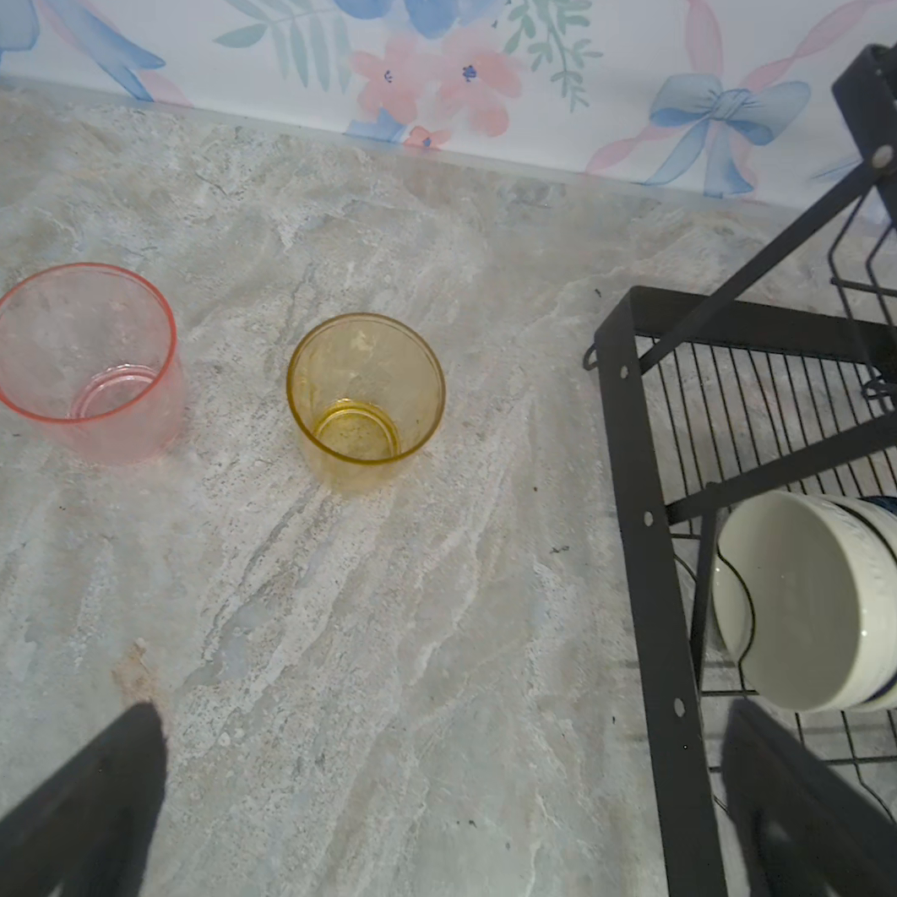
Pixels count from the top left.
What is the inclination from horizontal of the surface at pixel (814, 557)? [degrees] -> 73
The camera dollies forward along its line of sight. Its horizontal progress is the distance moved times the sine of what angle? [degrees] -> 25
